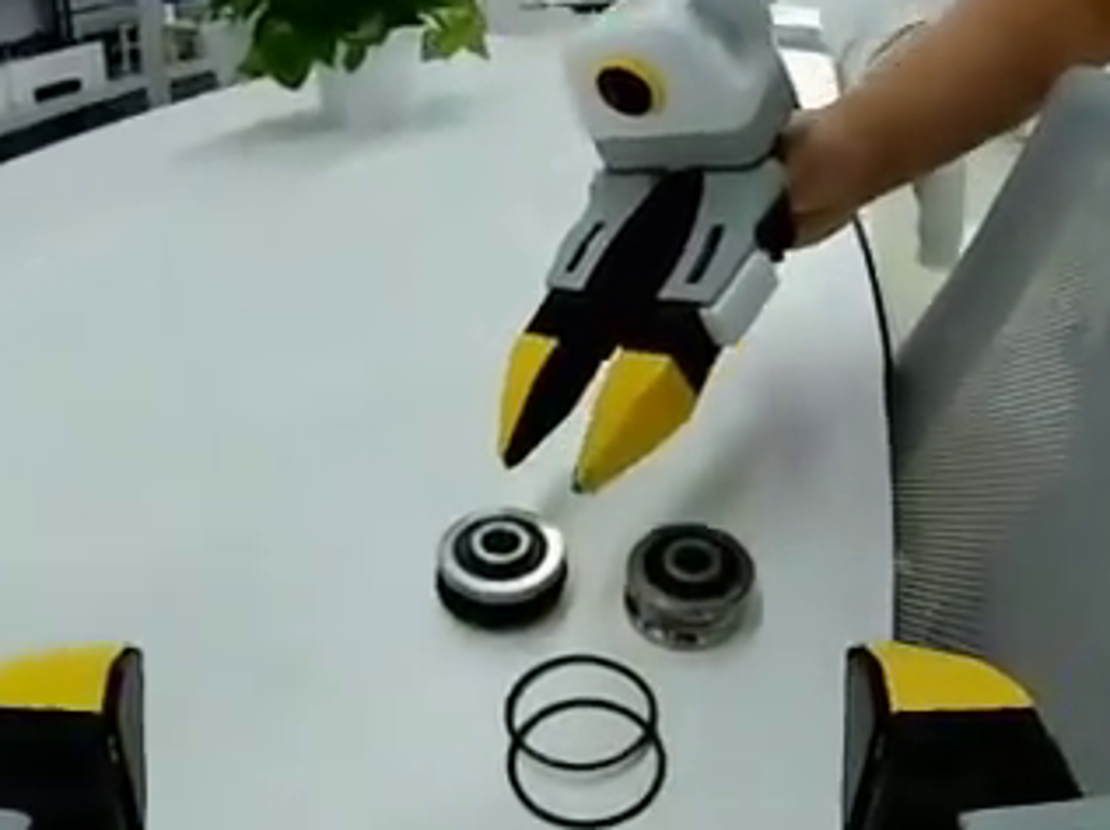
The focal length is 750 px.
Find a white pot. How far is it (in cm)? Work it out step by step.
Position in the image: (372, 96)
Opposite edges: (324, 115), (420, 64)
Span in pixels = √((420 − 324)² + (115 − 64)²) = 109 px
Actual span ≈ 13.9 cm
Depth = focal length × actual span / span in pixels = 750 × 13.9 / 109 = 95.6 cm
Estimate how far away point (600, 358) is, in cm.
28.6
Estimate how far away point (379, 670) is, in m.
0.213
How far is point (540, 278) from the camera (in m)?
0.475
